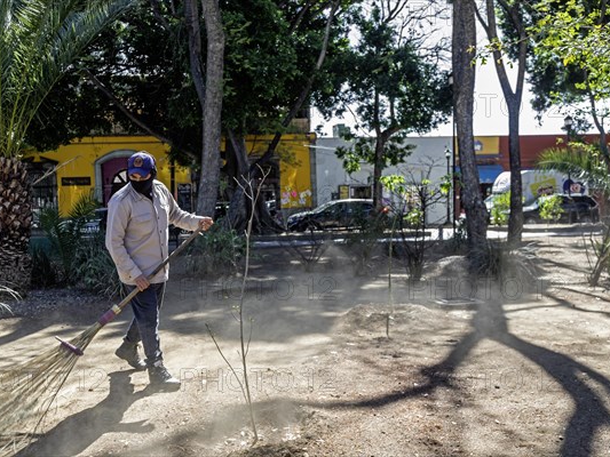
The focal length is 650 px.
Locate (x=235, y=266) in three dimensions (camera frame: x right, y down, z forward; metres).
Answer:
(-1.16, 0.64, 10.75)

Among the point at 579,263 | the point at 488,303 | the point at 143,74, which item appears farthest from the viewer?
the point at 143,74

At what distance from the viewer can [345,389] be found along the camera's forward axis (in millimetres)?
4690

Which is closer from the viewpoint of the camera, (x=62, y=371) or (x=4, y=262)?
(x=62, y=371)

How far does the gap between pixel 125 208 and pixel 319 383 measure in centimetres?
190

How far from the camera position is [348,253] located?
12.2 meters

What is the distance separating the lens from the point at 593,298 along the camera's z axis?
28.6 ft

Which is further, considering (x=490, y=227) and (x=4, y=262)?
(x=490, y=227)

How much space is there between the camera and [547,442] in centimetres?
384

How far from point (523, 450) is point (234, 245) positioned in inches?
297

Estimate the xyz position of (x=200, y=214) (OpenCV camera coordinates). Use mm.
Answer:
(-1854, -255, 11519)

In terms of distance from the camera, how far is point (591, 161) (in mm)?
11101

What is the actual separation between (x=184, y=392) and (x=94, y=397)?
0.64 meters

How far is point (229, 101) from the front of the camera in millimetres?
14773

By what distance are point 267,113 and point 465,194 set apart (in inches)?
260

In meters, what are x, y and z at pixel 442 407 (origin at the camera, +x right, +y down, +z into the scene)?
(0.92, 1.20, 4.38)

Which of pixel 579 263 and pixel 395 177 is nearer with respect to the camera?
pixel 395 177

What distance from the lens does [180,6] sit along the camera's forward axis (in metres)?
14.0

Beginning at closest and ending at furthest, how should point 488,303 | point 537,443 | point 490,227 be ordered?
point 537,443
point 488,303
point 490,227

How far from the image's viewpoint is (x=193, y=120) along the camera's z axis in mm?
15441

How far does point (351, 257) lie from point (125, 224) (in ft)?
25.5

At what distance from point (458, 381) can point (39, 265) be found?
697 cm

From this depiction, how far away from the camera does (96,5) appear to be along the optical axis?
925cm
